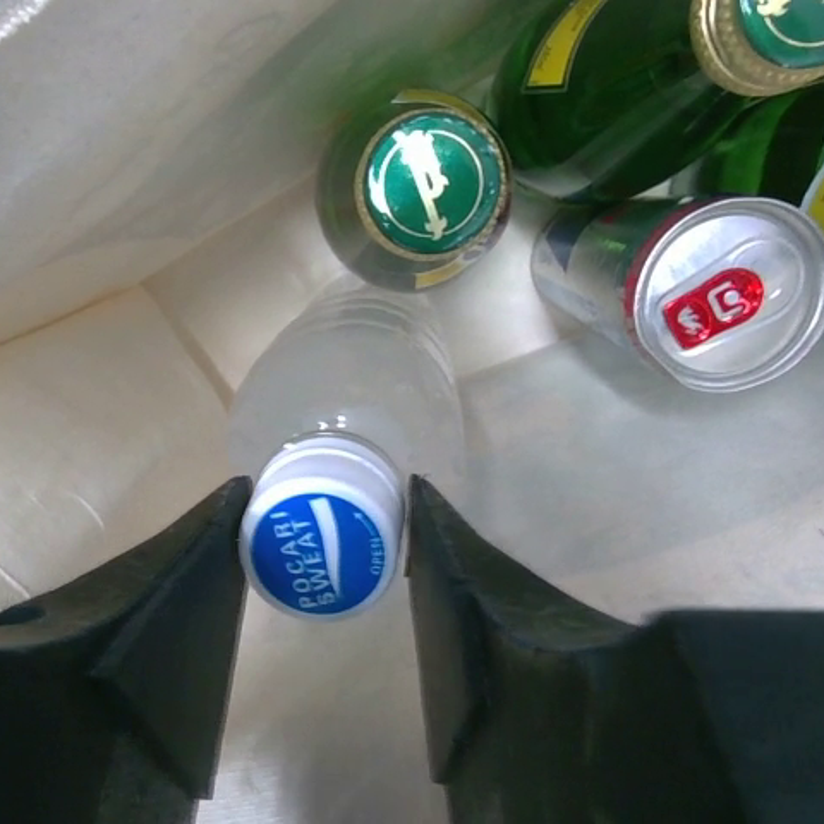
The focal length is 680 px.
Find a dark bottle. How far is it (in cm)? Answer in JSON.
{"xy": [615, 93], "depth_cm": 16.9}
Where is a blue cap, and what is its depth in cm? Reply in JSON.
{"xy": [321, 531], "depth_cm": 12.1}
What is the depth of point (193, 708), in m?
0.094
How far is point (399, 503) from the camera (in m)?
0.129
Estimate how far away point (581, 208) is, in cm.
25.9
